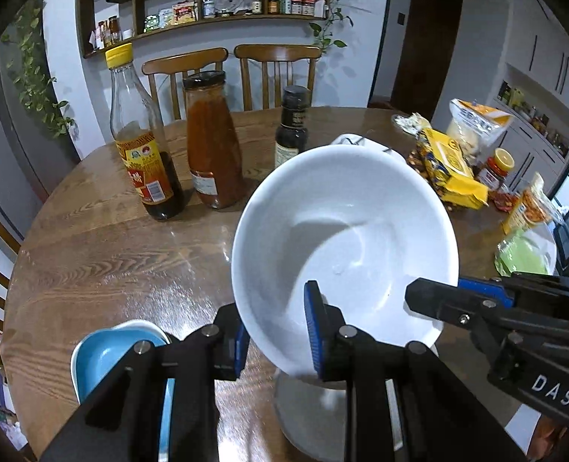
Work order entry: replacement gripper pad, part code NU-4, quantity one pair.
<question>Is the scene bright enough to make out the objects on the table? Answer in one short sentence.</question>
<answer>Yes, the scene is bright enough to make out the objects on the table.</answer>
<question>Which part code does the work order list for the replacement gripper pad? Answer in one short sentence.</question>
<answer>The part code listed is NU-4.</answer>
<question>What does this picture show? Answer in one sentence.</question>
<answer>A black gripper holds a white bowl above a wooden table that also has bottles, food packets and other dishes on it.</answer>
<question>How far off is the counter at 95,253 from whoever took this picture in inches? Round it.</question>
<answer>That's 10 inches.</answer>
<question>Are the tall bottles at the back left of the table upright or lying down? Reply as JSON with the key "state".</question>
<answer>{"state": "upright"}</answer>
